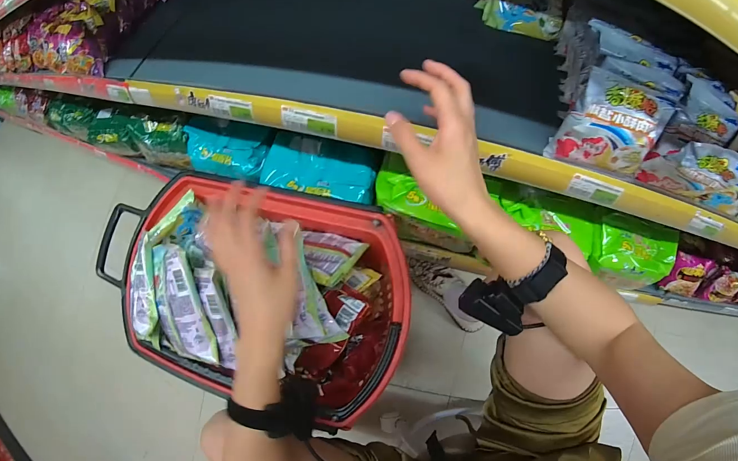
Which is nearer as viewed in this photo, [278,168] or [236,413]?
[236,413]

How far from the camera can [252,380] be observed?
286 millimetres

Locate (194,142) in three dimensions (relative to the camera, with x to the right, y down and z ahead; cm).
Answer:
(-35.0, -16.5, 60.8)

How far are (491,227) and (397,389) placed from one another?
58.5cm

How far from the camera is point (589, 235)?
50.9cm

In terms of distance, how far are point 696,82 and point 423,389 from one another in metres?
0.766

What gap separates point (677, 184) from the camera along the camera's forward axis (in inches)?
11.49

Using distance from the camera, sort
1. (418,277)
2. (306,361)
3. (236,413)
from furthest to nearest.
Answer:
(418,277), (306,361), (236,413)

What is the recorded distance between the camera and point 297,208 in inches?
20.15

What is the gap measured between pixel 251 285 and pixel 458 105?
250 millimetres

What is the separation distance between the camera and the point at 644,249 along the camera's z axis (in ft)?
1.567

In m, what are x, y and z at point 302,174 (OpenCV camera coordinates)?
(-0.115, -0.094, 0.580)

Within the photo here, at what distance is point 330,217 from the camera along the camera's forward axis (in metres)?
0.513

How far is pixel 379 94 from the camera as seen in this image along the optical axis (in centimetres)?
39.7

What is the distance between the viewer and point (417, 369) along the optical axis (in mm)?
744

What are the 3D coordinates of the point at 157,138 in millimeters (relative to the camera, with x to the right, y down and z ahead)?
(-461, -183, 620)

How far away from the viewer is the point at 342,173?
568 millimetres

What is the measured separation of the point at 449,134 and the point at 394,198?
0.265 m

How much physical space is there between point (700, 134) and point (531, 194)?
0.302 metres

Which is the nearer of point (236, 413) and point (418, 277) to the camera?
point (236, 413)

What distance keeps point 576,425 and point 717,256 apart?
0.590 metres

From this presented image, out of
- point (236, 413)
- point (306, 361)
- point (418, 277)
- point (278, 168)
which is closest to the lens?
point (236, 413)
